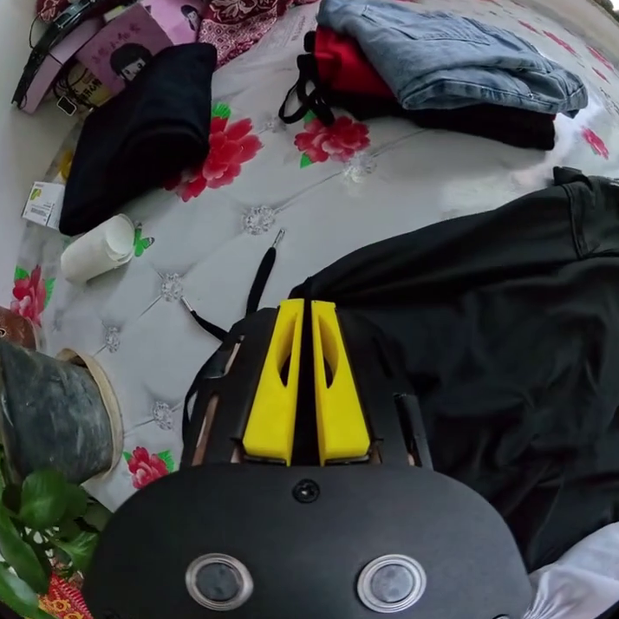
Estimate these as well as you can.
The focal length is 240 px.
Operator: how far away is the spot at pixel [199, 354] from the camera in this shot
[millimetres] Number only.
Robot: 227
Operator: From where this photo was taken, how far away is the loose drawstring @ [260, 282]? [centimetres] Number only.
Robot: 22
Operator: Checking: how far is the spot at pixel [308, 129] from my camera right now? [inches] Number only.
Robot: 9
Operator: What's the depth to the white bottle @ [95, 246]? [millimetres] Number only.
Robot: 221
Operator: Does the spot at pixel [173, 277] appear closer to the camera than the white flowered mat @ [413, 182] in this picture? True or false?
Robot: false
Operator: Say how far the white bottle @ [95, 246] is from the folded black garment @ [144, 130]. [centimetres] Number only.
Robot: 15
